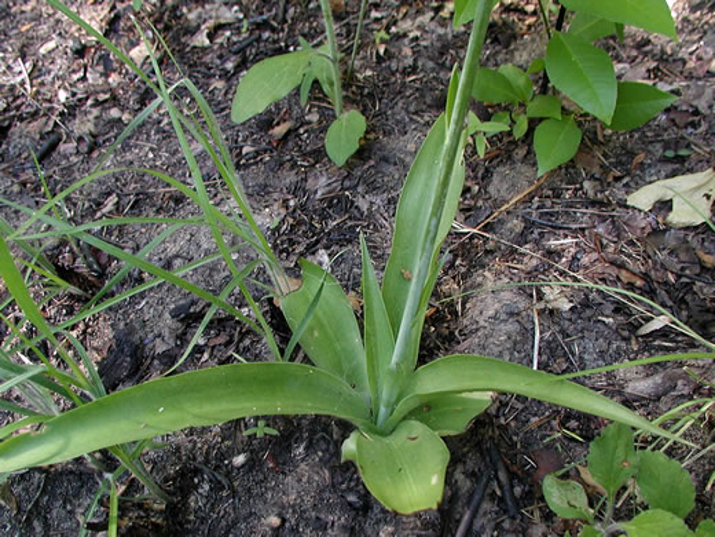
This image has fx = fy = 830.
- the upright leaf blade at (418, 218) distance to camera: 17.9 inches
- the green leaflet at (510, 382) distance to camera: 15.2 inches
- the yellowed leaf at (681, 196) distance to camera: 19.5 inches
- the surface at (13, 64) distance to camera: 26.3 inches
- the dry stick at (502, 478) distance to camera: 17.2 inches
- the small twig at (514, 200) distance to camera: 21.7 inches
